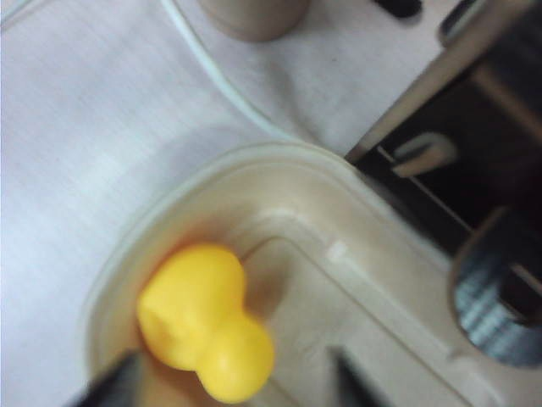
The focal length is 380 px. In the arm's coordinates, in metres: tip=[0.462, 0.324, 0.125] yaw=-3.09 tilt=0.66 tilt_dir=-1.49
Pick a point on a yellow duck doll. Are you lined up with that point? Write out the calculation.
Yellow duck doll: pixel (204, 318)
Where the gripper would land if it went straight down: (253, 322)
Error right in the image ≈ -0.017 m
Error up in the image ≈ 0.002 m
Image right, in the arm's axes = (cos(yaw), sin(yaw)) = (cos(-3.09), sin(-3.09)) = (-0.999, -0.052)
Image up, in the arm's axes = (-sin(yaw), cos(yaw)) = (0.052, -0.999)
Move = error right × image right + error up × image up = -0.017 × (-0.999, -0.052) + 0.002 × (0.052, -0.999) = (0.017, -0.001) m
Goal = tip + move = (0.462, 0.324) + (0.017, -0.001) = (0.479, 0.323) m
Length of the move = √(0.017² + (-0.001)²) = 0.017 m
Lined up (within 0.02 m)? 0.017 < 0.02, so yes
